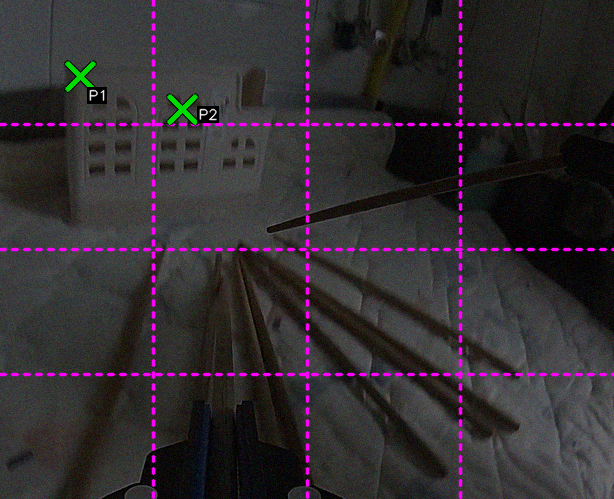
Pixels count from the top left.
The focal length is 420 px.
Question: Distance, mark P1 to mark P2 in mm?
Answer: 91 mm

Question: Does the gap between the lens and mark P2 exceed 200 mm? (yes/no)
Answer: yes

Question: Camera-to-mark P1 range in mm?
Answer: 273 mm

